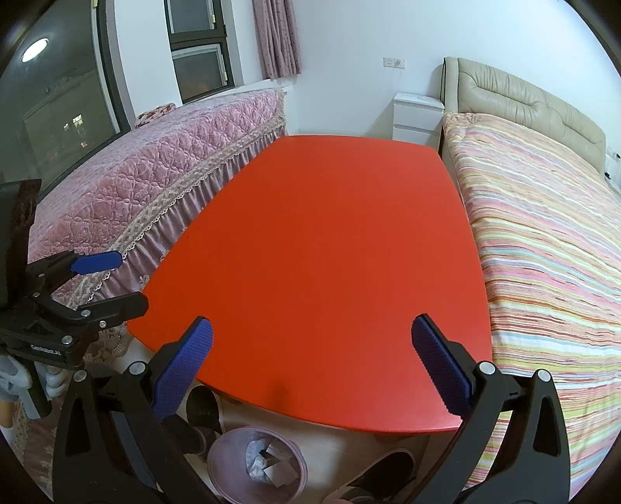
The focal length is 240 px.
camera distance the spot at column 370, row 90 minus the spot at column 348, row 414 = 1397 millimetres.
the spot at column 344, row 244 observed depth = 366 millimetres.
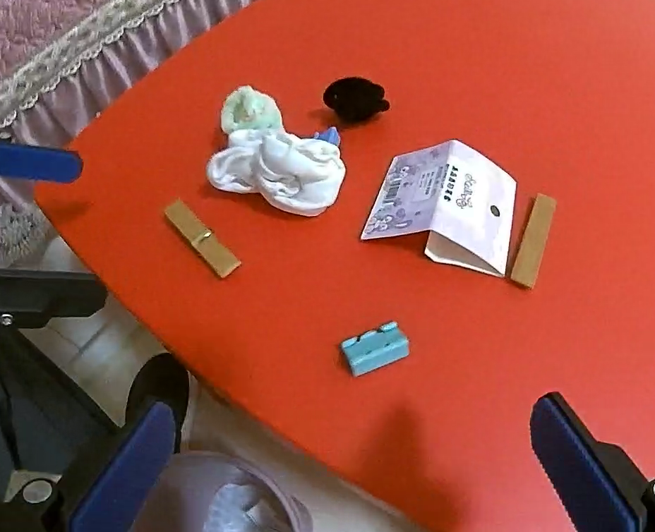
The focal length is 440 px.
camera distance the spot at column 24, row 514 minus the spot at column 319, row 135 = -200 millimetres.
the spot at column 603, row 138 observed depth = 241 millimetres.
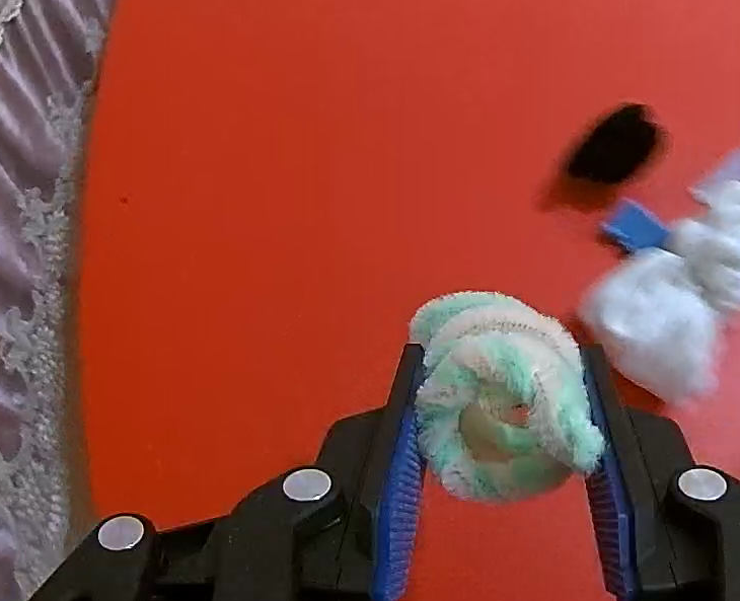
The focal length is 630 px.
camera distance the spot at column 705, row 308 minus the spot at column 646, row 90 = -80 millimetres.
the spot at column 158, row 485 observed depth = 194 millimetres.
